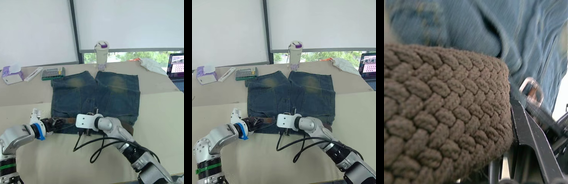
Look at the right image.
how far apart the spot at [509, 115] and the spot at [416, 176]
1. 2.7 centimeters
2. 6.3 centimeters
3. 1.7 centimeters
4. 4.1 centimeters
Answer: 4
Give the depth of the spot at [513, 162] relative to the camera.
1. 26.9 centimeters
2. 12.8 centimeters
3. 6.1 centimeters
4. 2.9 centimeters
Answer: 3
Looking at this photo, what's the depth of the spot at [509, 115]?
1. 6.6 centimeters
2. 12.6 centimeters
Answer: 1
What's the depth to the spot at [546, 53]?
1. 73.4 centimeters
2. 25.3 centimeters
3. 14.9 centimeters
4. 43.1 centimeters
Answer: 2
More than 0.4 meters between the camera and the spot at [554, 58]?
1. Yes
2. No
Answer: 2
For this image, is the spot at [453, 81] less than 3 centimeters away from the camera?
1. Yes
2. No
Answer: 2
